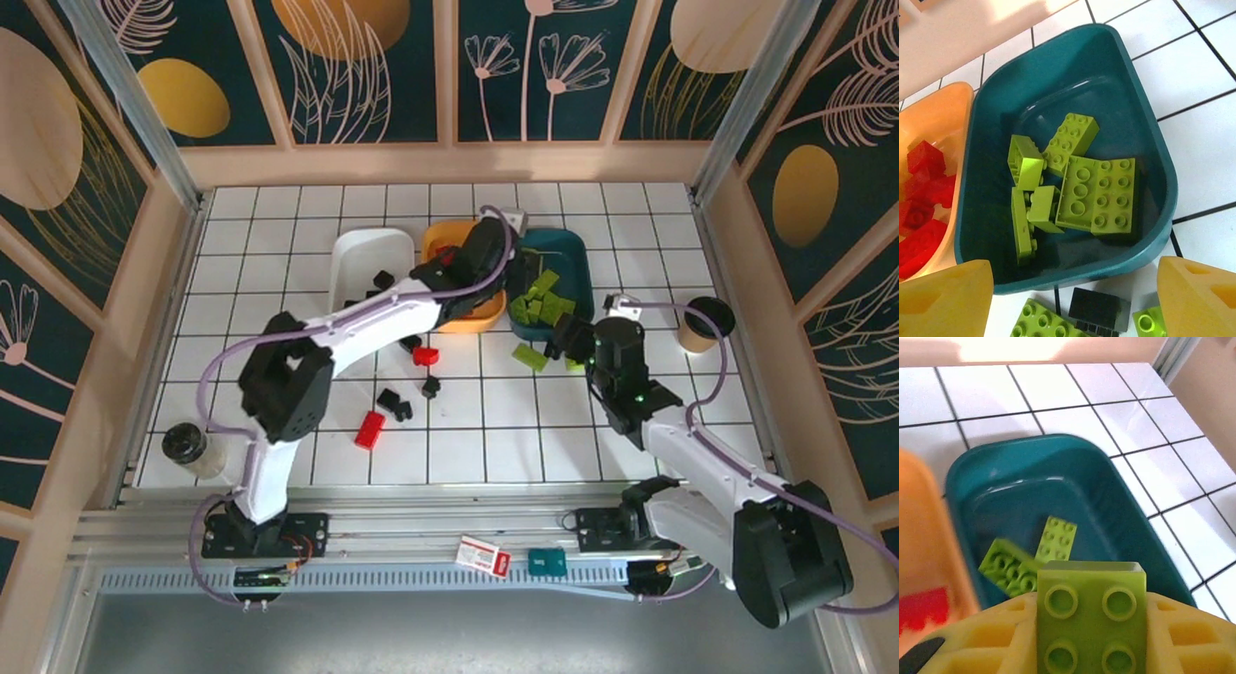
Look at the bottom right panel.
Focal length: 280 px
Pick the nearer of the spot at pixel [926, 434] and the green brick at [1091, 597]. That would be the green brick at [1091, 597].
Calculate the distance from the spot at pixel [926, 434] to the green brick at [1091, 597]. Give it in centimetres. Looks like 31.7 cm.
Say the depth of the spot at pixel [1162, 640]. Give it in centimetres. Approximately 6.1 cm.
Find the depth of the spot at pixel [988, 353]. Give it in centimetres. The camera is 40.6 cm from the spot at pixel [988, 353].
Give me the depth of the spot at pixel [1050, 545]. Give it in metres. About 0.272 m from the camera.
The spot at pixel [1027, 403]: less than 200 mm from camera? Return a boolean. false
